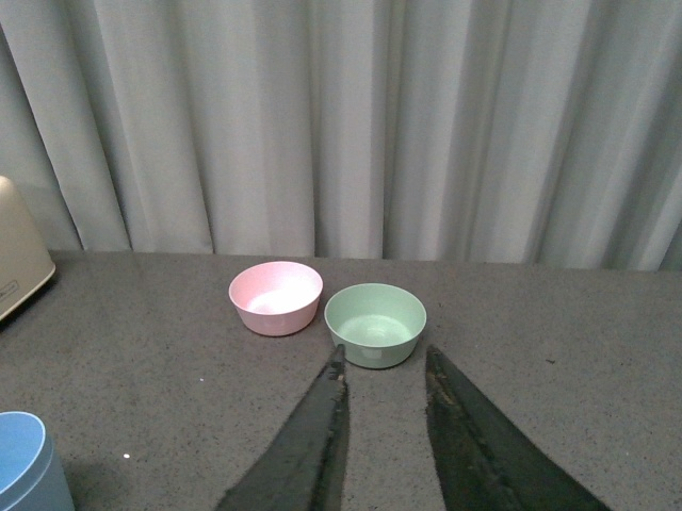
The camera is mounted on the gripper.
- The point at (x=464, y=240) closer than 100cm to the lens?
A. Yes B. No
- A
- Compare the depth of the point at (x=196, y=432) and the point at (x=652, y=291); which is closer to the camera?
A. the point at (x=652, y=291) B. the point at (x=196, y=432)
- B
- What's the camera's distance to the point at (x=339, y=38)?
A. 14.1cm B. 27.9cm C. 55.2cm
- C
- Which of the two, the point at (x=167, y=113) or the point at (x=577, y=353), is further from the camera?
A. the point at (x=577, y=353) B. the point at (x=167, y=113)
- B
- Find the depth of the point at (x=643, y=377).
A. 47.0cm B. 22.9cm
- A
